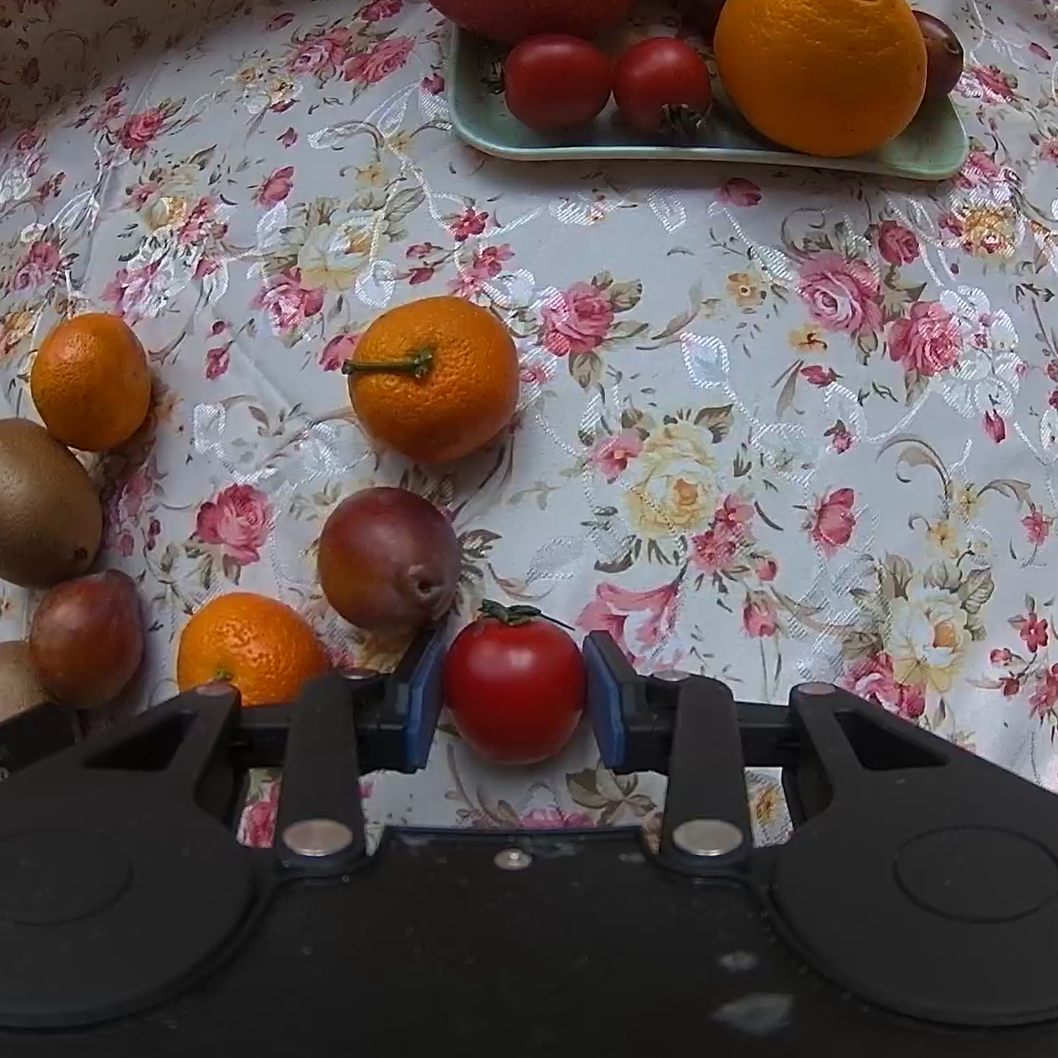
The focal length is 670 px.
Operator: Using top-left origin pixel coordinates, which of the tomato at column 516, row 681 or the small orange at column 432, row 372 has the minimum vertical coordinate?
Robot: the small orange
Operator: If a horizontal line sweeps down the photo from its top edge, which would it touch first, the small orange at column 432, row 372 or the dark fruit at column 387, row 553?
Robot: the small orange
